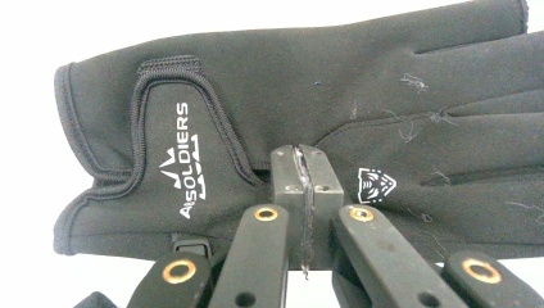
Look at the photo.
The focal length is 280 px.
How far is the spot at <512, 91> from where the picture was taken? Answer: Roughly 12.2 centimeters from the viewpoint.
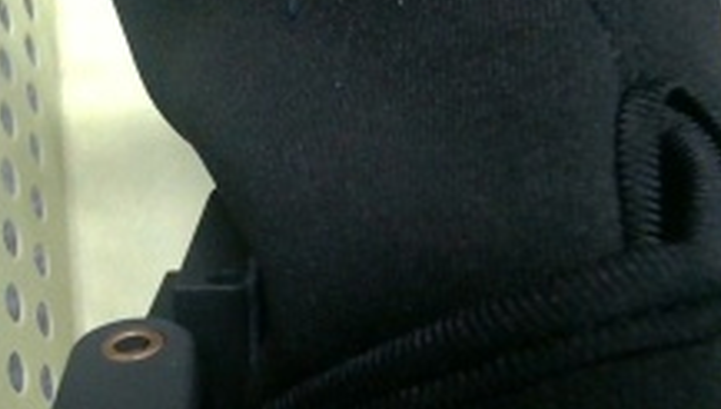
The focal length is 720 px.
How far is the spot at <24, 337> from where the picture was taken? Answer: Roughly 15.6 centimeters from the viewpoint.
